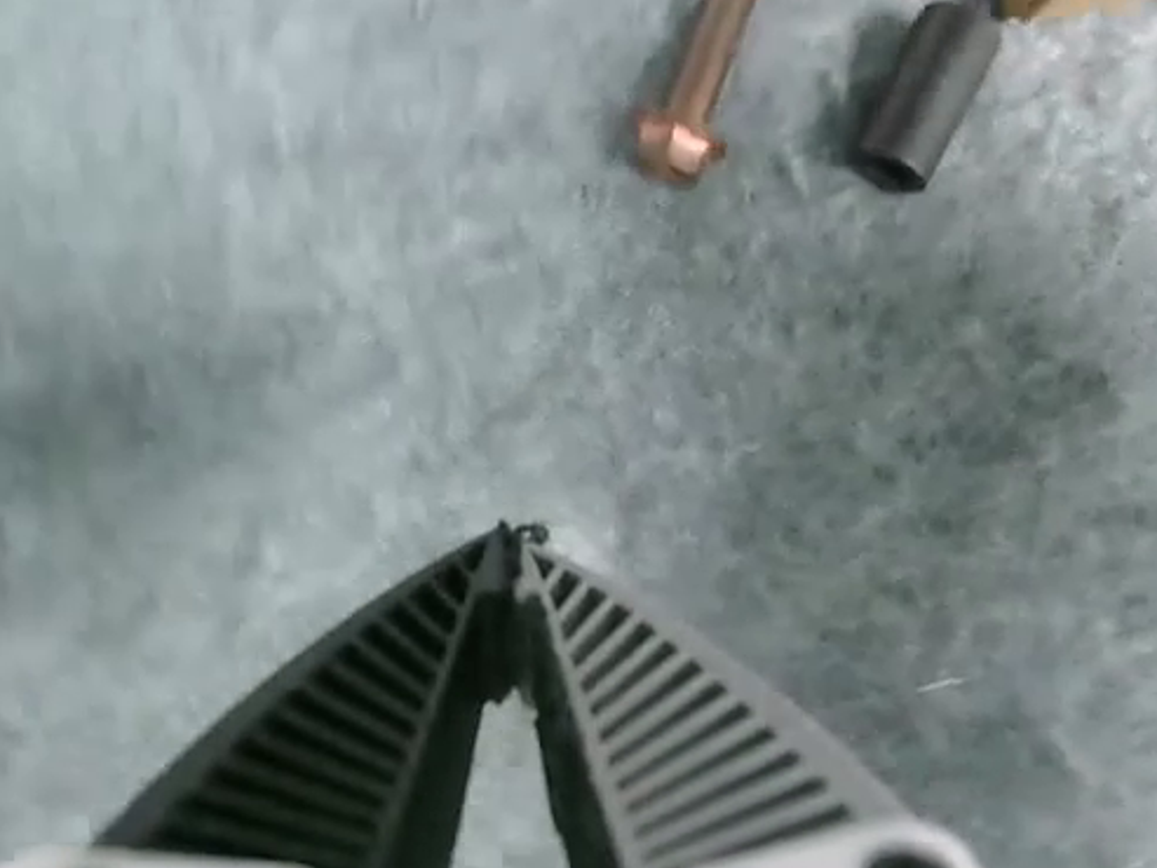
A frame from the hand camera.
How wide is the black sleeve, for grasping purposes? I need it in millimeters. Just the number.
Answer: 15
